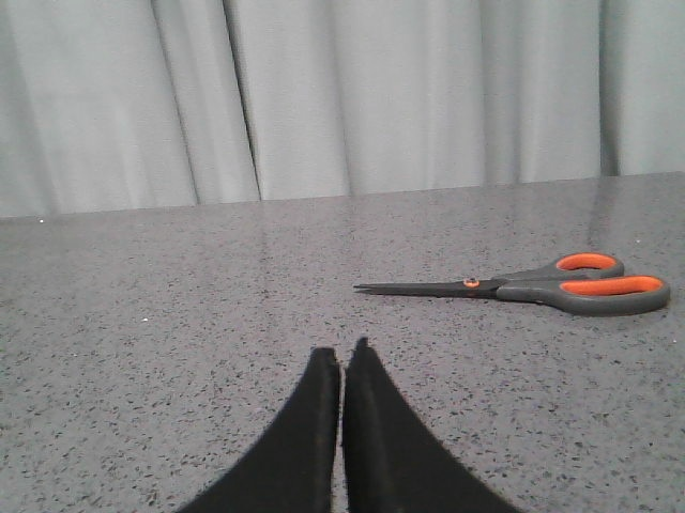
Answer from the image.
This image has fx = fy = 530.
[request] How far from the tips of my gripper is the scissors at pixel (581, 283)? [meters]
[reply] 0.274
